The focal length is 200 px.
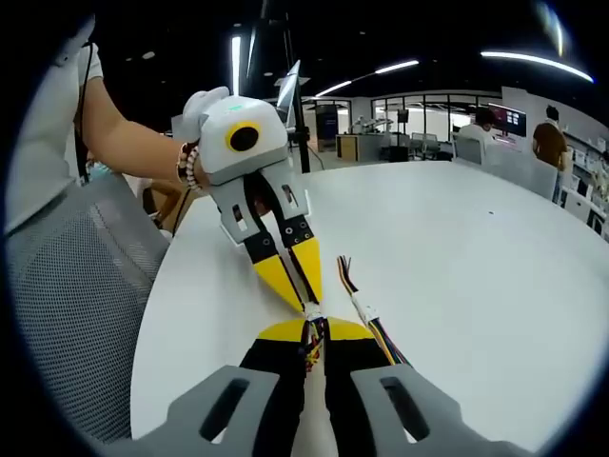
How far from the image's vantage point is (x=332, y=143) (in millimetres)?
5850

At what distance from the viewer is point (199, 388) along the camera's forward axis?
4.6cm

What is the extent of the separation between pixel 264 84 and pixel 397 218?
20.090 ft

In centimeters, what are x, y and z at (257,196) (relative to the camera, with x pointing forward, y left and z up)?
(18.7, 5.2, 3.5)

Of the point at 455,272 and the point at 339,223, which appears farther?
the point at 339,223

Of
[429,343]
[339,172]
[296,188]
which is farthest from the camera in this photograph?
[339,172]

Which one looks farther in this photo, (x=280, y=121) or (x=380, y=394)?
(x=280, y=121)

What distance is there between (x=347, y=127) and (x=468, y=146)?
5.097 metres

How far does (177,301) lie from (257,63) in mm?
4993

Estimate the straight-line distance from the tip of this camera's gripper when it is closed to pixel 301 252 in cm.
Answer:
5.1

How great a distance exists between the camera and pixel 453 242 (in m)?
0.230

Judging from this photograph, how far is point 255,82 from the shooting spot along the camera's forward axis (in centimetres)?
425.3

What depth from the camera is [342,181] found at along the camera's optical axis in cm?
53.3

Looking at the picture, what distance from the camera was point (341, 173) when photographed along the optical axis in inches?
24.09

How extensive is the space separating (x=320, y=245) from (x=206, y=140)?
18.3 cm

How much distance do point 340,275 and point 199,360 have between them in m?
0.158

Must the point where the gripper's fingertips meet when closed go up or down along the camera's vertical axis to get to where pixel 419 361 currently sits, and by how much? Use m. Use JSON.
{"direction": "down", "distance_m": 0.037}

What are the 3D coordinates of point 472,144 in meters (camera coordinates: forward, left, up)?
(1.416, -1.647, 0.902)

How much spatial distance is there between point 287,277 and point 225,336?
0.077 metres

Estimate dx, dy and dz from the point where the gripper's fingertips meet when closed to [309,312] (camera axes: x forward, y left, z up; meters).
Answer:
(0.011, 0.012, -0.003)

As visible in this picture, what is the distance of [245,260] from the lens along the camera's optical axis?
240 mm

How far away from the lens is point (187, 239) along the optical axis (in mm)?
306

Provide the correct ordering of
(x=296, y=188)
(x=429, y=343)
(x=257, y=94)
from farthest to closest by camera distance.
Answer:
(x=257, y=94) → (x=296, y=188) → (x=429, y=343)

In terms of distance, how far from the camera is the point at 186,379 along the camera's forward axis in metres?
0.100

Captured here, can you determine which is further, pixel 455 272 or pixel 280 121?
pixel 455 272

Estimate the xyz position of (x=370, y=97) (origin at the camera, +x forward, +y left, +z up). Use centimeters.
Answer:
(560.6, -204.4, 465.5)

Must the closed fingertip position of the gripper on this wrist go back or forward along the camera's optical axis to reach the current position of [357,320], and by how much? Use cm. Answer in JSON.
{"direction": "forward", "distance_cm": 2.3}
